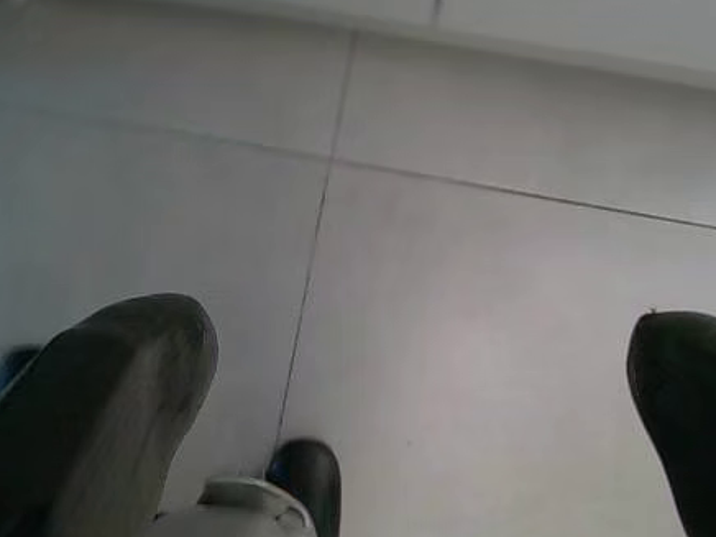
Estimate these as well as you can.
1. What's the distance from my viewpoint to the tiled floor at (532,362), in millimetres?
Somewhere near 636 millimetres.
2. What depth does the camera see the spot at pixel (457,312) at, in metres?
Roughly 0.640 metres.
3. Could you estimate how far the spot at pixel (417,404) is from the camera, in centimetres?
The camera is 63.3 centimetres from the spot at pixel (417,404).
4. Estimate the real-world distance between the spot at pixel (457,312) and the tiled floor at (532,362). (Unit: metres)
The distance is about 0.086 metres.
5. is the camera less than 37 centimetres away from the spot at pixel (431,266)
No
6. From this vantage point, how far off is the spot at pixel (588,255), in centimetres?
I'd say 64.7 centimetres.
